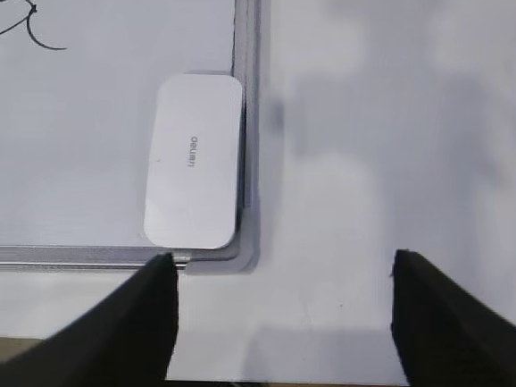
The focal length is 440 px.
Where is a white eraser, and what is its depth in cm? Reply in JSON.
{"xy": [195, 147], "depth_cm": 30.5}
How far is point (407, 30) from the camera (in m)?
0.390
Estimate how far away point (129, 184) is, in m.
0.339
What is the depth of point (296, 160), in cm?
35.1
